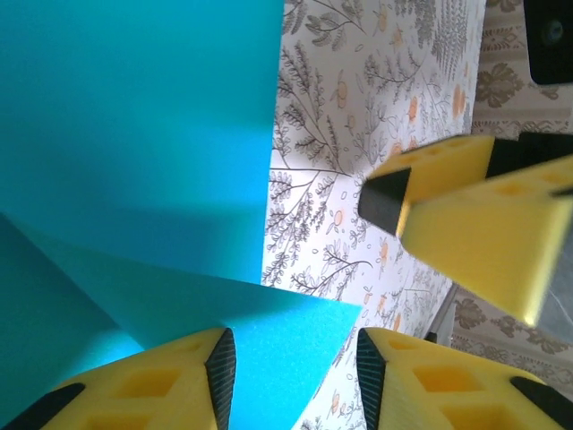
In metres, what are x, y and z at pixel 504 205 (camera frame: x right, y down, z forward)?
(0.055, -0.003, 0.088)

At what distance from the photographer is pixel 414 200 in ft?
0.460

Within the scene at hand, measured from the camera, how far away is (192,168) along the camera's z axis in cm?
11.0

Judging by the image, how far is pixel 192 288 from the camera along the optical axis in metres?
0.117

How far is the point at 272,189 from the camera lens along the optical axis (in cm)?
14.6

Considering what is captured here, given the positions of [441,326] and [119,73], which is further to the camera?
[441,326]

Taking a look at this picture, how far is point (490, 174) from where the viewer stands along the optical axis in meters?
0.145

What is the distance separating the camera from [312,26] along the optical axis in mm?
153

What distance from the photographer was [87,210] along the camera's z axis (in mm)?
85

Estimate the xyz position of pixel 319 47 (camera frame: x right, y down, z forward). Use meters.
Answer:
(0.014, -0.077, 0.159)

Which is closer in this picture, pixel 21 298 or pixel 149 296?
pixel 21 298

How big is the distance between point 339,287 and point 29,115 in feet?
0.590

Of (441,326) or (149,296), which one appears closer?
(149,296)

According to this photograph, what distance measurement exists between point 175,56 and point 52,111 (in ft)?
0.123

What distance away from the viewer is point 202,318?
122mm

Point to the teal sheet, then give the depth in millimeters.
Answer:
[135,134], 93 millimeters

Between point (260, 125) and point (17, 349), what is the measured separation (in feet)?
0.326

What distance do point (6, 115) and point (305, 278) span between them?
139 mm
